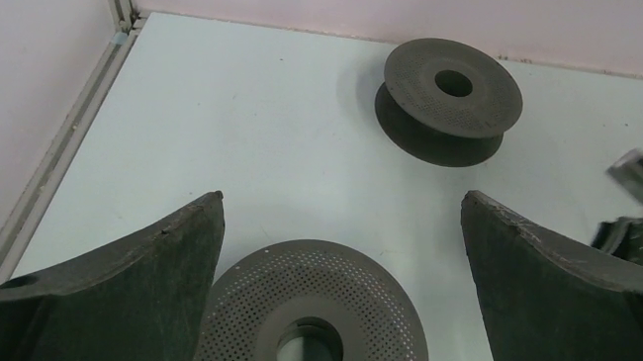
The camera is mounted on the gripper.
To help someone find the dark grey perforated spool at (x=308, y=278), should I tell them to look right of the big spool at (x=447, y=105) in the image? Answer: No.
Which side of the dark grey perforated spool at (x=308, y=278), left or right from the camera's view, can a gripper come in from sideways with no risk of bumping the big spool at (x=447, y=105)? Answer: Left.
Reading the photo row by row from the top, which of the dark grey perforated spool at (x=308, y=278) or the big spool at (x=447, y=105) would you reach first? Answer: The big spool.
